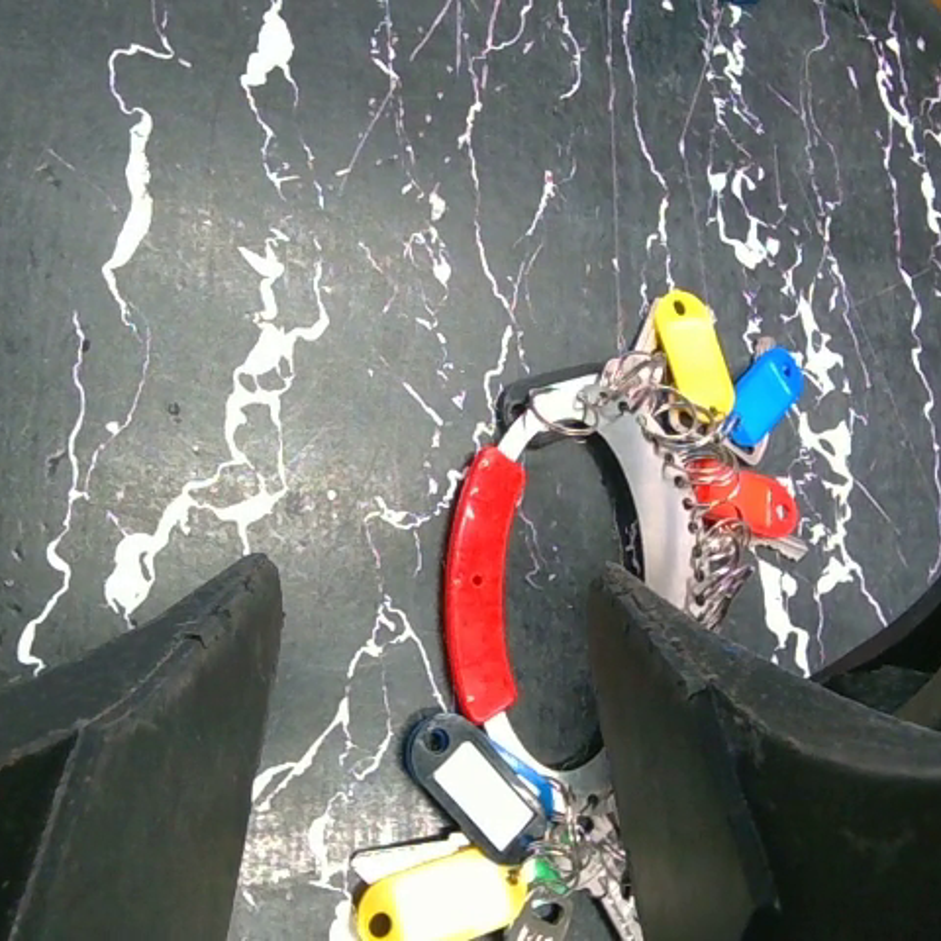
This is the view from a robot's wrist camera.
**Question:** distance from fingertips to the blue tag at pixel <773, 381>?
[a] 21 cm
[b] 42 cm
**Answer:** a

